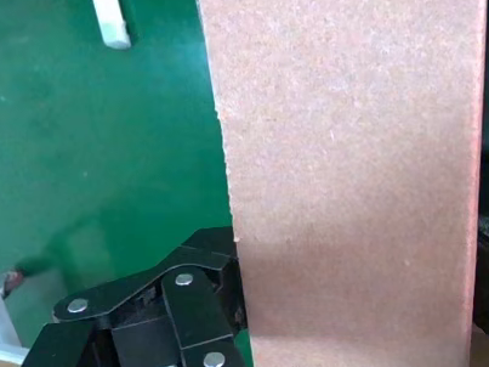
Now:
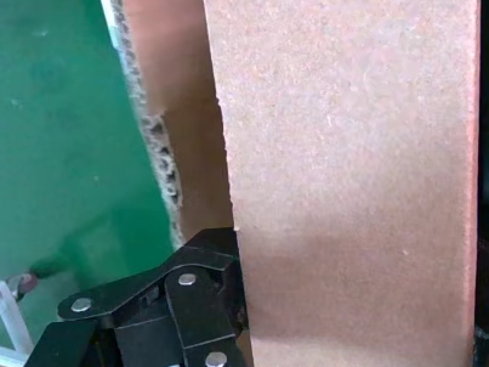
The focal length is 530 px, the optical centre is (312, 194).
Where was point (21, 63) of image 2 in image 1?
[10, 60]
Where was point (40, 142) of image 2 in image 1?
[28, 139]
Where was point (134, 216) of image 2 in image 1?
[121, 211]
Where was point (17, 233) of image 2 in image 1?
[3, 232]
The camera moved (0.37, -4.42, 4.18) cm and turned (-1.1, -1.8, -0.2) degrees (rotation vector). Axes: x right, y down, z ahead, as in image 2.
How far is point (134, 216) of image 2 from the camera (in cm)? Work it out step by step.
In image 1: (121, 211)
Lens distortion: small
With the camera's turn undone = (121, 211) rotated by (1.1, 1.8, 0.2) degrees = (140, 200)
Parallax in y = 200 − 216 = -16 px
Pixels from centre = 200 − 194 = 6 px
Depth = (focal length × move down − pixels from centre × move ahead) / parallax = (530 × (-4.42) − 6 × 4.18) / (-16) = (-2342.6 − 25.08) / (-16) = -2367.68 / (-16) = 148.0 cm
